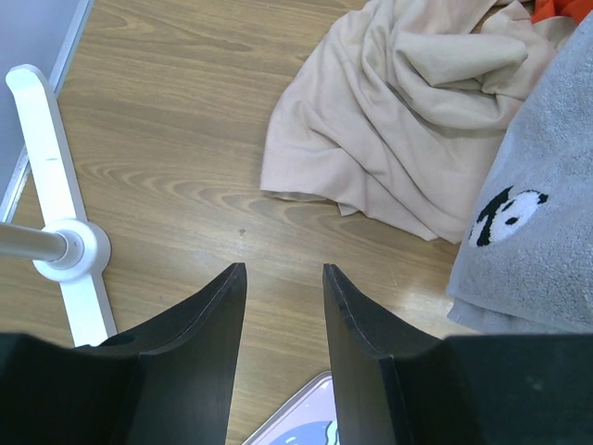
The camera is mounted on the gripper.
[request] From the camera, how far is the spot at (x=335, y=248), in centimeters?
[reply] 35.7 cm
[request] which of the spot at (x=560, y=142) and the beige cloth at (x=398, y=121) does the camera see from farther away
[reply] the beige cloth at (x=398, y=121)
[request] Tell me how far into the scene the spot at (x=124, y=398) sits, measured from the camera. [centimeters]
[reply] 5.3 cm
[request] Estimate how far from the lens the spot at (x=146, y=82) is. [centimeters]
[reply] 37.4 cm
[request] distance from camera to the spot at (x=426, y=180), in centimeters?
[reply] 34.9 cm
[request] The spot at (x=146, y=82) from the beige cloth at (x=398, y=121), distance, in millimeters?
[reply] 260 mm
